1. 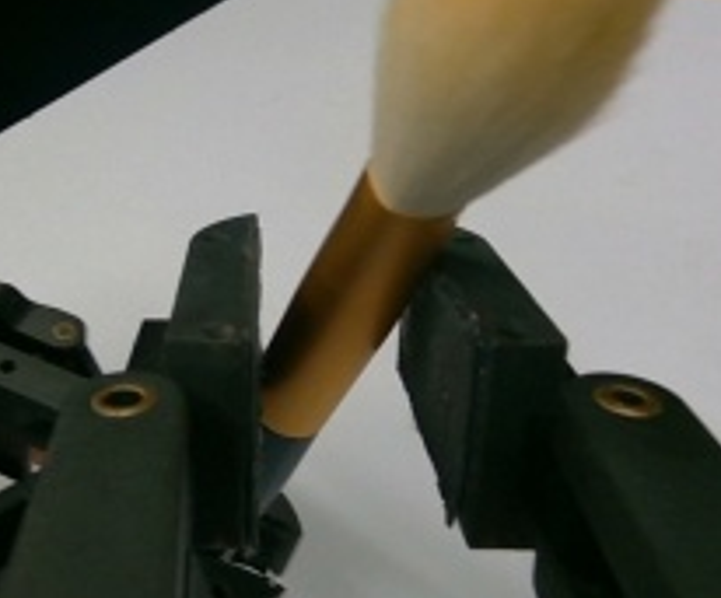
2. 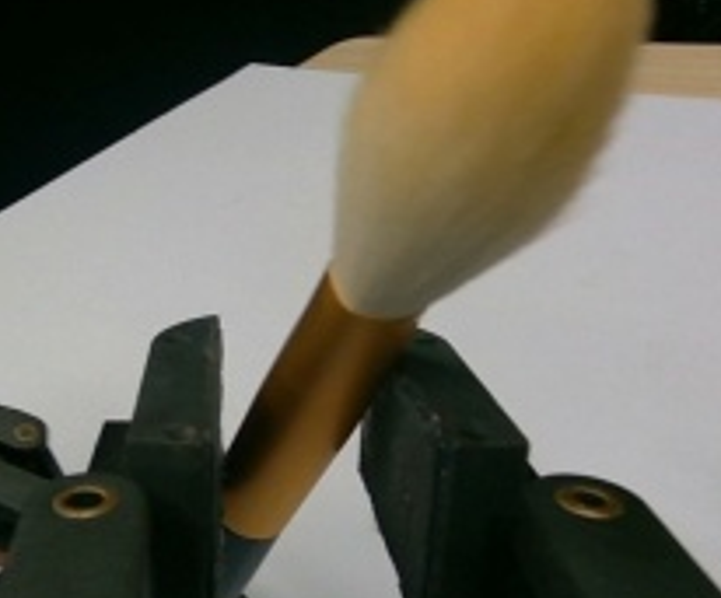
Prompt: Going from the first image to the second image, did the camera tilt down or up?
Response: up

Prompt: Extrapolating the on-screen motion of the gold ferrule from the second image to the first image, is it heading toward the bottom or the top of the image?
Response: the top

